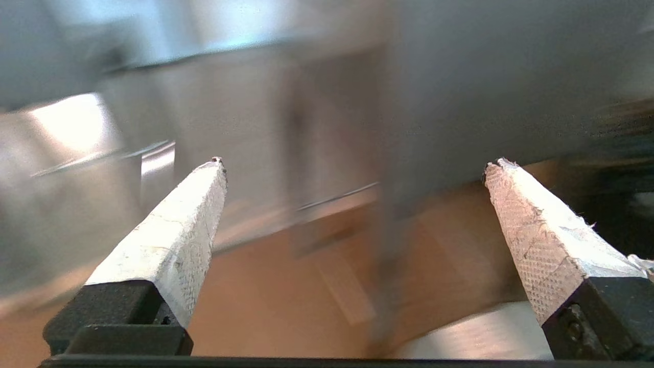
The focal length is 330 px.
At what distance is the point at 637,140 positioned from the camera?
87.0cm

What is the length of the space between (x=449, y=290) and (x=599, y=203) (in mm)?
463

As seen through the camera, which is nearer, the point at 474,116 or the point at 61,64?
the point at 474,116

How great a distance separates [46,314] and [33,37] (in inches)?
27.43

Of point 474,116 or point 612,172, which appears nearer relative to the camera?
point 474,116

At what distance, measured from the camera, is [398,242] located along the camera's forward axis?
418 mm

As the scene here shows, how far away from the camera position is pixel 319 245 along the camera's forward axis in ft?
3.350

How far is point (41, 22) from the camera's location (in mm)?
512

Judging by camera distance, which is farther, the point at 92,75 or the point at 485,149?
the point at 92,75

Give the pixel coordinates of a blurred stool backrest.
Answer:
(500, 82)

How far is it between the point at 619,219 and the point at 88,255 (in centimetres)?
146.8

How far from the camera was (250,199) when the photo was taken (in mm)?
1171

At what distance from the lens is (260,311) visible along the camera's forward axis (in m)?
0.853

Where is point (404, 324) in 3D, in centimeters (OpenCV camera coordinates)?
(19.1, 34.2, 83.0)

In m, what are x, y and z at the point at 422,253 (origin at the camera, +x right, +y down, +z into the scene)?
(0.281, 0.194, 0.997)

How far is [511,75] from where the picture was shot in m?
0.322

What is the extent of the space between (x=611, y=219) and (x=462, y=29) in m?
0.889

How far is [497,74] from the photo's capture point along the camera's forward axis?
0.315 meters
